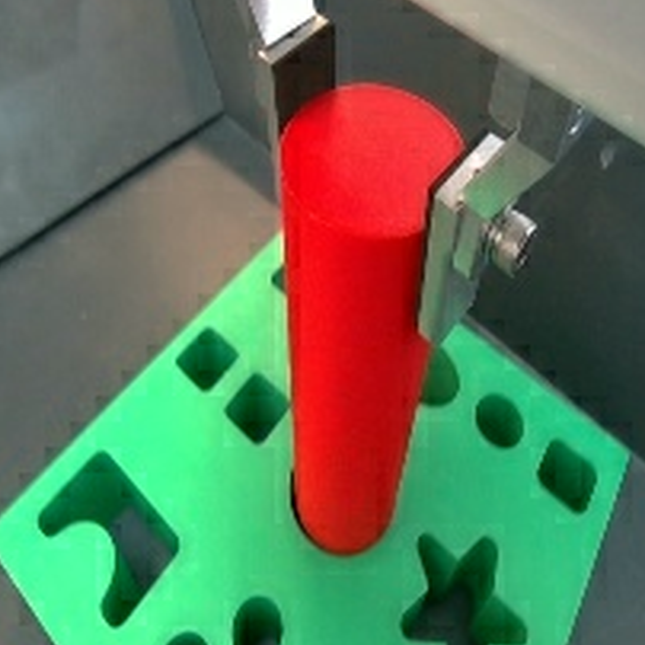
From the camera, how far is the surface at (x=356, y=103)?
14.5 centimeters
Find the depth of the surface at (x=419, y=544).
24.3 centimeters
For the log: distance between the surface at (x=247, y=304) and the surface at (x=640, y=426)?
25.8 centimeters
camera to the surface at (x=247, y=304) distance pls
30.8 centimeters
